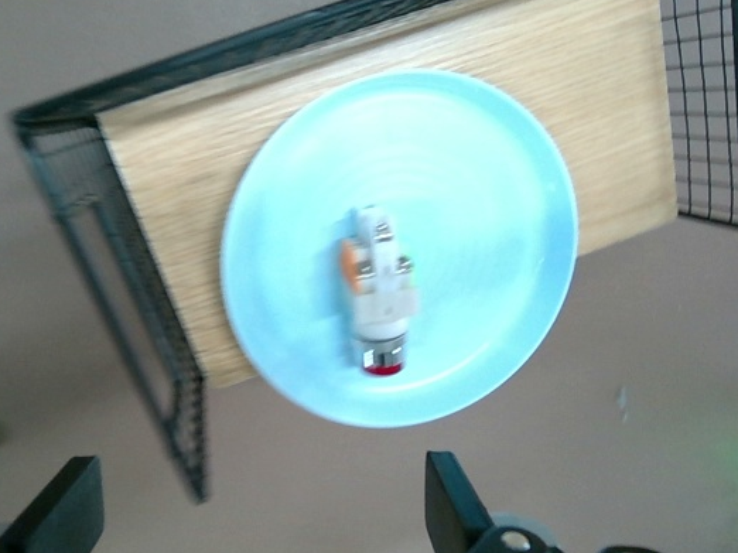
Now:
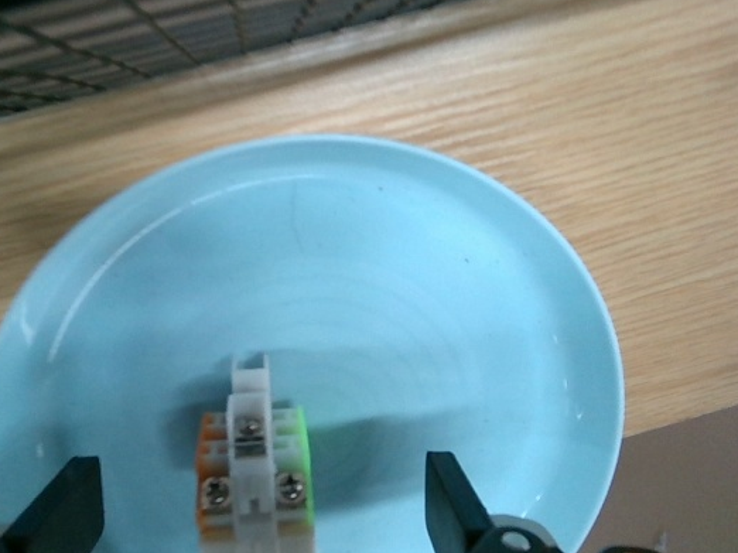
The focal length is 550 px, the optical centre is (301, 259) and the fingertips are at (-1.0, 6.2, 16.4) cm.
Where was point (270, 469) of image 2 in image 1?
[394, 248]
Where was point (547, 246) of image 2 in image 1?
[530, 130]
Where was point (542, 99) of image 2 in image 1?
[519, 47]
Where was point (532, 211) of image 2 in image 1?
[519, 109]
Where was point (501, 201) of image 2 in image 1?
[502, 104]
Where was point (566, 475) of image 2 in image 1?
[547, 273]
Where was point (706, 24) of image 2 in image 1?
[605, 0]
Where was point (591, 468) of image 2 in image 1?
[561, 265]
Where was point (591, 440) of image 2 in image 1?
[560, 251]
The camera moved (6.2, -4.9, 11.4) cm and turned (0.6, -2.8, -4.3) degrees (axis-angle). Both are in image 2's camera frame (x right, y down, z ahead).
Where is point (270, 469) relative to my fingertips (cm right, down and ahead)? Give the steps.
In image 1: (394, 248)
Lens distortion: small
Corrected for the turn = (394, 248) rotated by (-0.6, 2.8, 4.3) degrees = (422, 262)
Shift in y = 262 - 469 = -207 px
Pixels from centre = 262 - 259 = 3 px
Depth = (focal length · move down - pixels from centre · move ahead) / shift = (550 · (-4.9) - 3 · 11.4) / (-207) = (-2695 - 34.2) / (-207) = -2729.2 / (-207) = 13.2 cm
Right of the camera = (x - centre x) · depth / focal length = (270 - 301) · 13.2 / 550 = -0.7 cm
Down from the camera = (y - centre y) · depth / focal length = (469 - 259) · 13.2 / 550 = 5.0 cm
From the fingertips = (right, down, depth) - fingertips = (-0.7, 5.0, 13.2) - (-1.0, 6.2, 16.4) = (0.3, -1.2, -3.2) cm
Between the fingers? maybe
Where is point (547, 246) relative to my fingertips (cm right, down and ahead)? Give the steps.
In image 1: (530, 130)
Lens distortion: small
Corrected for the turn = (530, 130) rotated by (-0.6, 2.8, 4.3) degrees = (571, 152)
Shift in y = 152 - 246 = -94 px
Pixels from centre = 152 - 259 = -107 px
Depth = (focal length · move down - pixels from centre · move ahead) / shift = (550 · (-4.9) - (-107) · 11.4) / (-94) = (-2695 - (-1219.8)) / (-94) = -1475.2 / (-94) = 15.7 cm
Right of the camera = (x - centre x) · depth / focal length = (547 - 301) · 15.7 / 550 = 7.0 cm
Down from the camera = (y - centre y) · depth / focal length = (246 - 259) · 15.7 / 550 = -0.4 cm
From the fingertips = (right, down, depth) - fingertips = (7.0, -0.4, 15.7) - (-1.0, 6.2, 16.4) = (8.0, -6.6, -0.7) cm
Between the fingers? no
